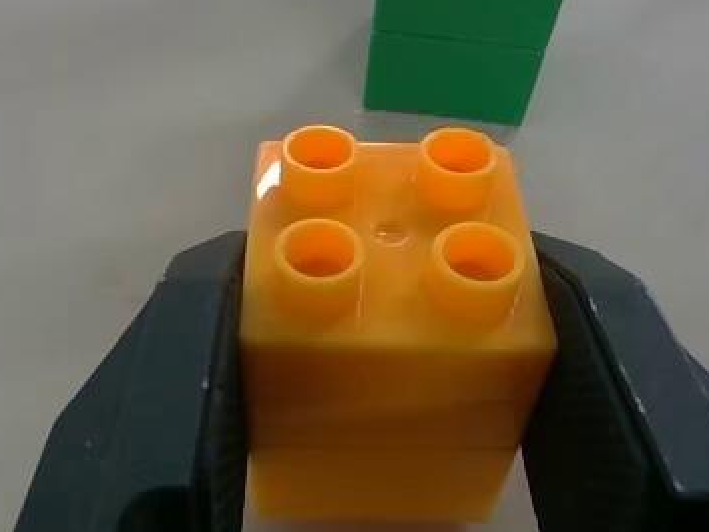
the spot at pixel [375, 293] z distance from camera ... 8 centimetres
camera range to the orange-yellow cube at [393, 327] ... 8 centimetres
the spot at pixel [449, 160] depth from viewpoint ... 9 centimetres
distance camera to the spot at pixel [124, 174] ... 15 centimetres
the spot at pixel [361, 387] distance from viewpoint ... 8 centimetres
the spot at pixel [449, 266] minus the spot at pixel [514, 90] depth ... -7 centimetres
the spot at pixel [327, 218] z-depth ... 9 centimetres
